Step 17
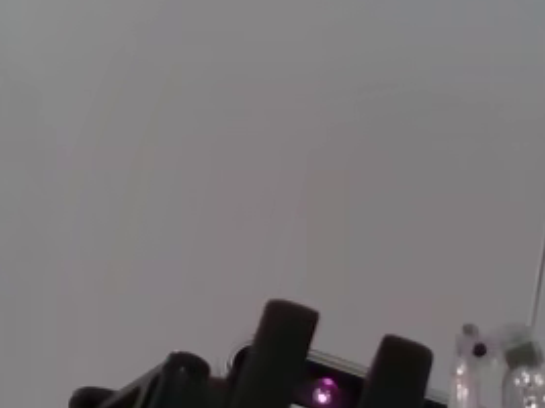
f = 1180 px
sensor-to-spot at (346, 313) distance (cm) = 74.9
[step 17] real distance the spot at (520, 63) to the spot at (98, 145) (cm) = 27.8
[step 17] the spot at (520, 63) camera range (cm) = 76.8
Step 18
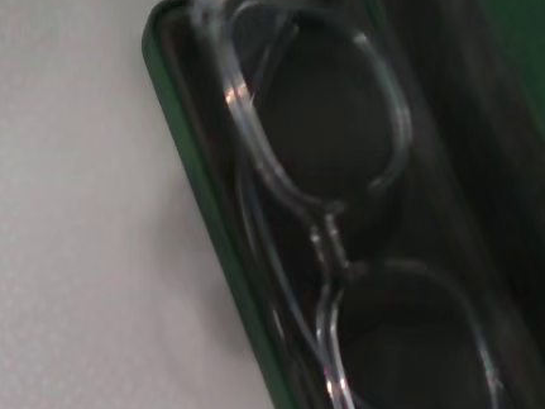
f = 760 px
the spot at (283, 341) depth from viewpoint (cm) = 18.6
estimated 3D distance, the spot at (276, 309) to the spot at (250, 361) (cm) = 2.1
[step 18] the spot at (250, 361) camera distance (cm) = 20.0
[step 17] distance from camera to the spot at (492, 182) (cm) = 75.8
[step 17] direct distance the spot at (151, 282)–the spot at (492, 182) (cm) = 22.9
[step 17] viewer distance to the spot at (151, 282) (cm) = 75.5
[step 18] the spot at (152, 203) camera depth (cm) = 20.2
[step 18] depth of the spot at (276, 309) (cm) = 18.7
